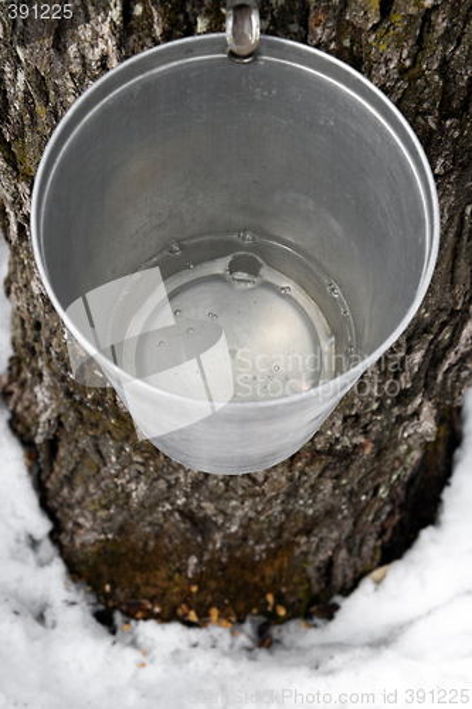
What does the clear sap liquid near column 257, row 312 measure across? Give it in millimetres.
Best guess: 177 mm.

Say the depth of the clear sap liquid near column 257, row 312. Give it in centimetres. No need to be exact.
Roughly 69 cm from the viewpoint.

